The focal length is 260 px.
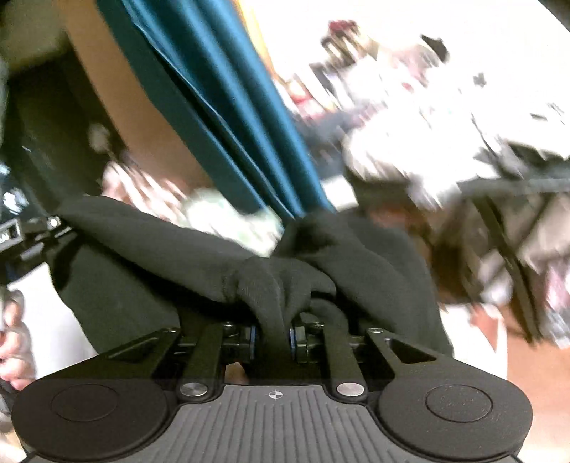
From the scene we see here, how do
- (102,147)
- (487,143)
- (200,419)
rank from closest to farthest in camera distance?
1. (200,419)
2. (487,143)
3. (102,147)

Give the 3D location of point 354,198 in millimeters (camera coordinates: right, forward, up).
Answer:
(175, 541, 105)

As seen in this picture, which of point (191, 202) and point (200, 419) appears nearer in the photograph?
point (200, 419)

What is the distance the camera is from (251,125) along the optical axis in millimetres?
427

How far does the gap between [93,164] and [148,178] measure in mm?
1633

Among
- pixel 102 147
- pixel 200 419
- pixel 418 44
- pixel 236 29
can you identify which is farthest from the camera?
pixel 102 147

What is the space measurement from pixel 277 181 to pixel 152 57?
13.12 inches

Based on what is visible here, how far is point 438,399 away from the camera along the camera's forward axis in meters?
0.047

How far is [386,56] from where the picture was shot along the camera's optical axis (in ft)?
2.026

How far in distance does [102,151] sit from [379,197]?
1.893 m

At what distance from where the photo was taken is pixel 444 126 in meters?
0.500

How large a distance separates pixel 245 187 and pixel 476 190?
0.449m

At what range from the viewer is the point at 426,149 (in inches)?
18.14

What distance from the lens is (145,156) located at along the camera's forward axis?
64.8cm

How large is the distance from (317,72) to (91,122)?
1742 mm

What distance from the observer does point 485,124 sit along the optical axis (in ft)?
1.491

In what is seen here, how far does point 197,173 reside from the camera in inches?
23.83

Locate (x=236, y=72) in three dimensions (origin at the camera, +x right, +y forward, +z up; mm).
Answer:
(-61, 378, 296)

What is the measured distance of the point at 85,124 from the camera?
151.4 centimetres

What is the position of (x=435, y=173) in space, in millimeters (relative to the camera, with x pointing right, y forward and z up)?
(313, 427, 142)

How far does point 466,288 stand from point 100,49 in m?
1.488

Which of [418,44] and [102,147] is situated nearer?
[418,44]
